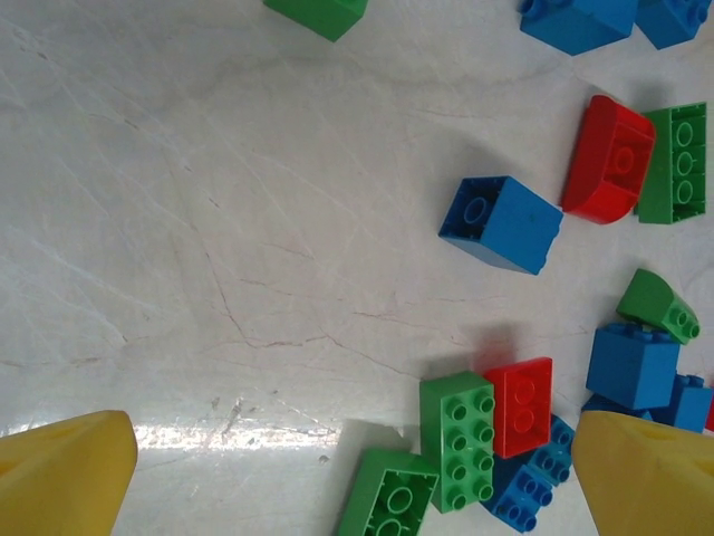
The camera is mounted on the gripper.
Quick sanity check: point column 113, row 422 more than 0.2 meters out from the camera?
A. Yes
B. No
B. No
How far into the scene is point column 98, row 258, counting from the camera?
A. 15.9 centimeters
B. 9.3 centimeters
A. 15.9 centimeters
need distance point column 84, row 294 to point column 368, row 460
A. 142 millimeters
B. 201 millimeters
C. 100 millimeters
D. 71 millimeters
A. 142 millimeters
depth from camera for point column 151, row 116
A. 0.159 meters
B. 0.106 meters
A. 0.159 meters
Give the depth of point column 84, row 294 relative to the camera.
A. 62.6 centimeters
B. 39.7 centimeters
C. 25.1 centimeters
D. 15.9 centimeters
D. 15.9 centimeters
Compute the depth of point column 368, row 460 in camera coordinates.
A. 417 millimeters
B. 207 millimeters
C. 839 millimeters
B. 207 millimeters
